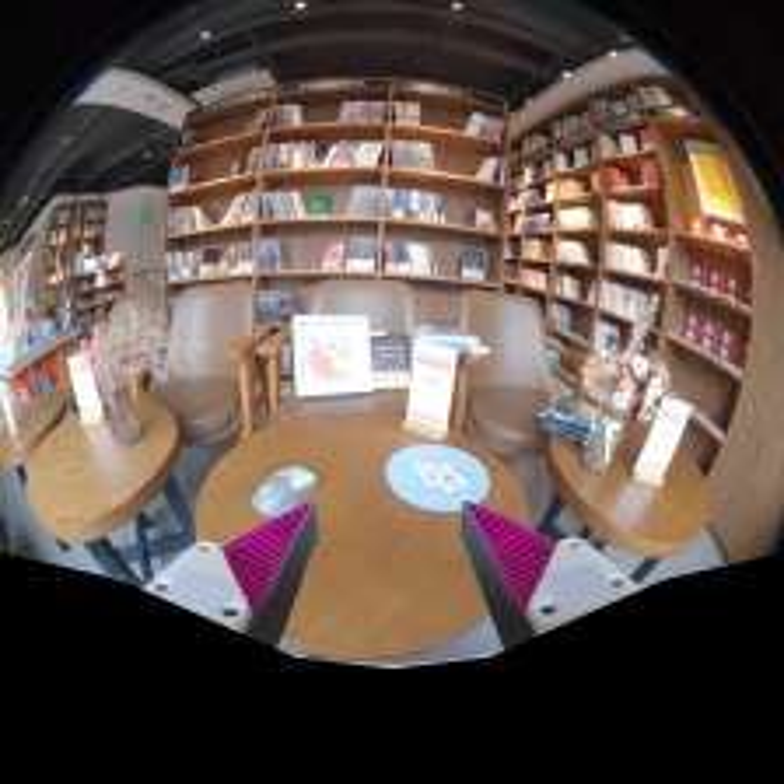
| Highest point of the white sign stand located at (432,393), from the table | 19.7 cm |
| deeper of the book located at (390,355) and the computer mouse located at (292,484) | The book |
